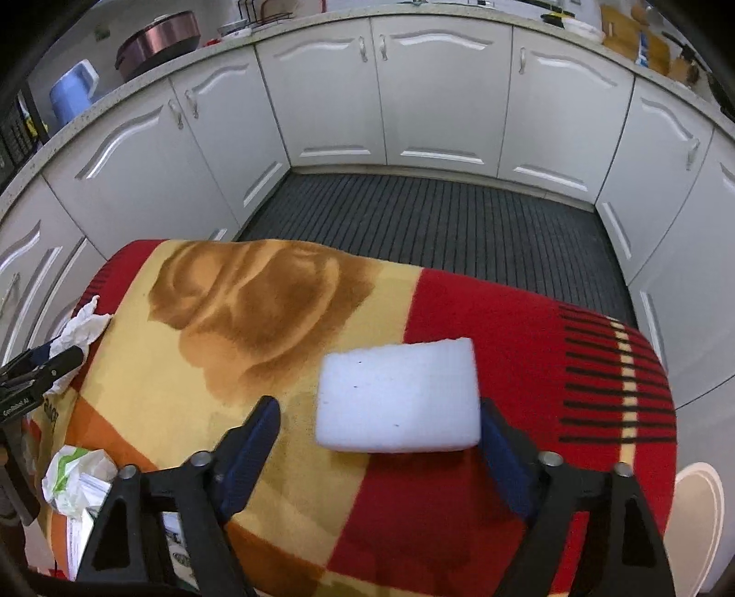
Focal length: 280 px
Input: how far away is the spot at 556,308 from the camera in this shot
Tell me briefly.
Output: Approximately 138mm.
Input: how far away is the spot at 131,384 from the camera in this shot
Tell me briefly.
Output: Approximately 144mm.
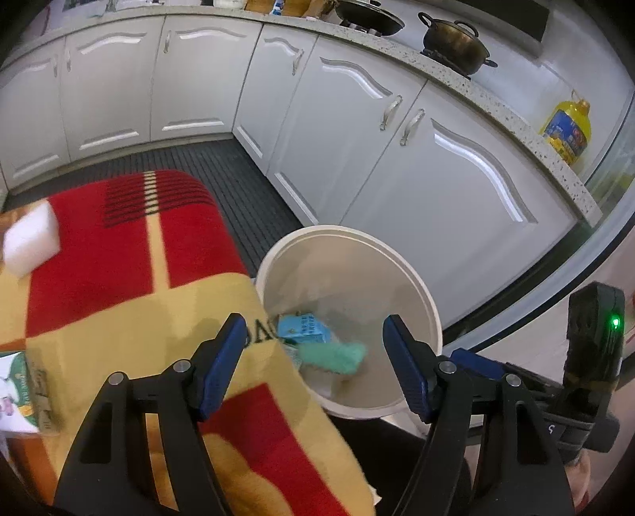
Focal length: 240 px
Input: how far away is the spot at 300,261 from the camera in this shot
Tell me briefly.
Output: Approximately 365mm.
Input: how far away is the spot at 431,98 from the camera in this shot
Tell me briefly.
Output: Approximately 413mm.
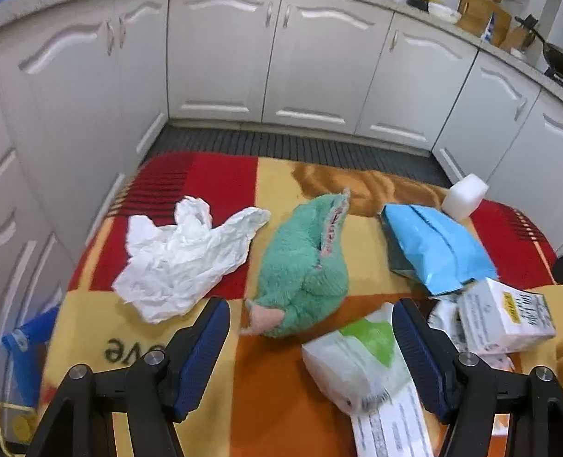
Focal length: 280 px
Input: how far away is the spot at 441,167 from the camera in this shot
Tell me briefly.
Output: Approximately 1359mm.
Input: how far away is the spot at 328,429 from the camera in this shot
Tell me briefly.
Output: Approximately 141mm.
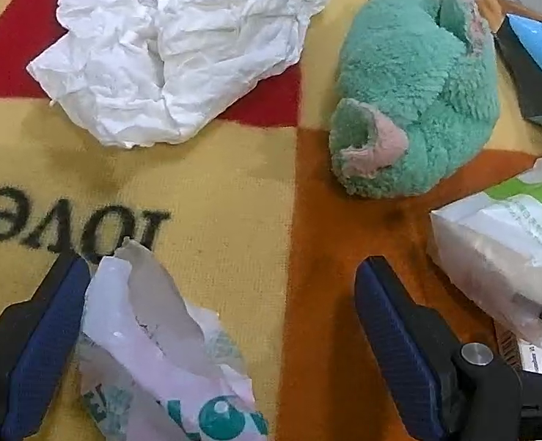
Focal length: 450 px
Input: how far away is the spot at 456,282 from the camera in this shot
Tell me briefly.
Output: Approximately 128mm.
Input: how far away is the spot at 51,435 from the camera in this shot
Tell me briefly.
Output: Approximately 93mm.
